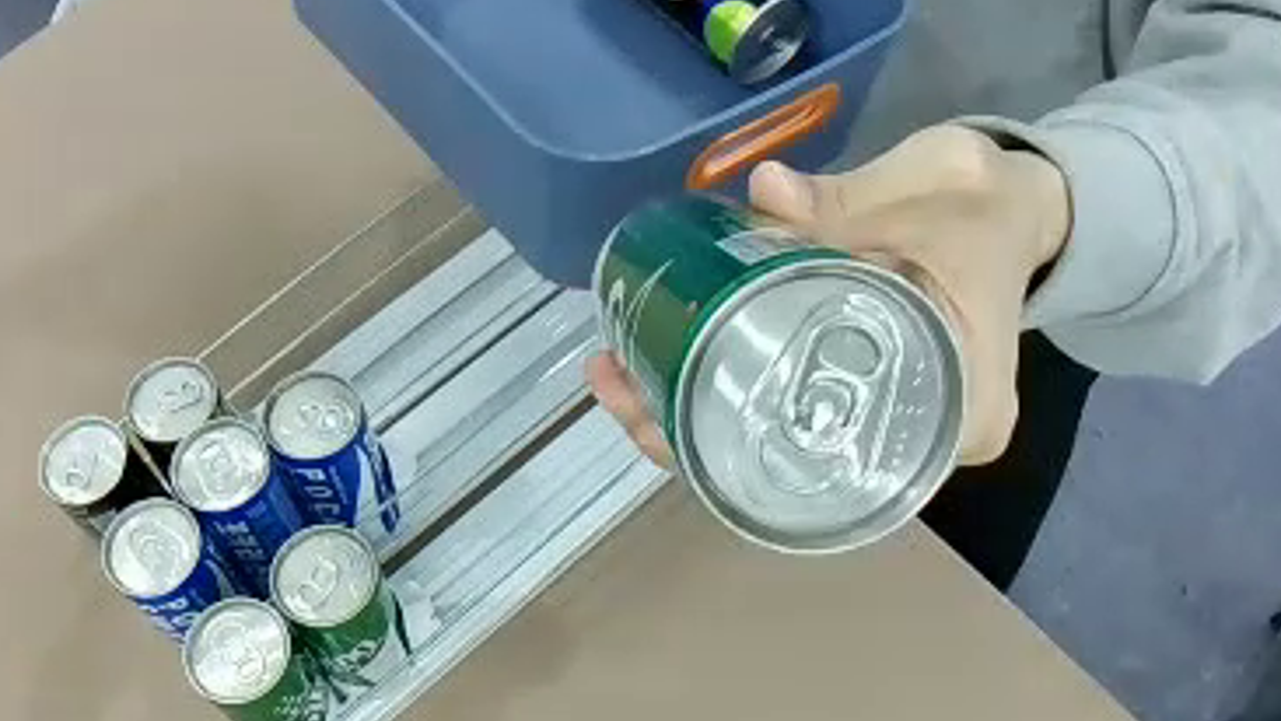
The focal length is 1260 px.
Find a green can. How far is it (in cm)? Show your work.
Pixel: (246, 670)
Endpoints: (224, 713), (291, 646)
Span in the image = √((291 - 224)² + (713 - 646)²) = 95 px
Real span ≈ 4.5 cm
Distance from the camera = focal length × real span / span in the image = 1260 × 4.5 / 95 = 59.7 cm
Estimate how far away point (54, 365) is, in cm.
80.6
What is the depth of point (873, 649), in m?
0.709
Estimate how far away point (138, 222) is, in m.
0.852
